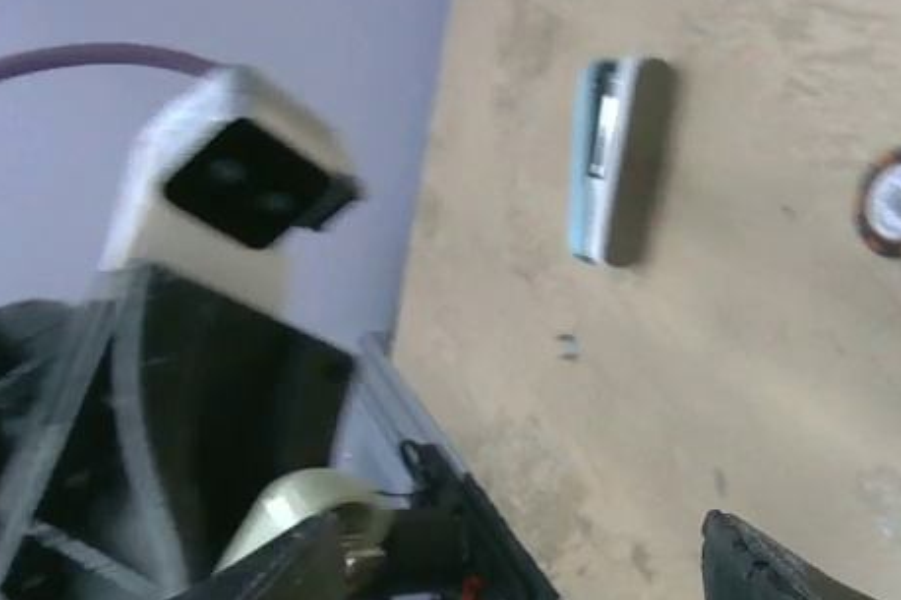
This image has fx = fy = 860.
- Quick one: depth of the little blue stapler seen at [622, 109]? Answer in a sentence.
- Looking through the camera, the little blue stapler seen at [622, 109] is about 0.415 meters away.
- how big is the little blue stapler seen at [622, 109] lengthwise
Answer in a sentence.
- Tip to tip, the little blue stapler seen at [622, 109] measures about 0.099 meters.
